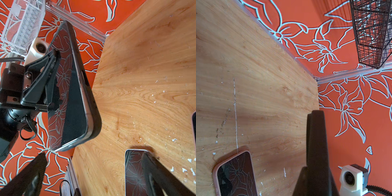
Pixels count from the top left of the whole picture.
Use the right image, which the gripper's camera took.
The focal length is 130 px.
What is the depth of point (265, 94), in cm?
37.8
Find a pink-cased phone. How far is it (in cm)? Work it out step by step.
Position in the image: (236, 186)
Endpoints: (214, 190), (255, 183)
Apparent size = sqrt((255 - 214)**2 + (190 - 183)**2) = 42 px
Physical size ~ 7.9 cm
Distance from the camera = focal length * physical size / apparent size = 130 * 7.9 / 42 = 24.5 cm
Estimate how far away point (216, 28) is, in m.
0.269
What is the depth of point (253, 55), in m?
0.356
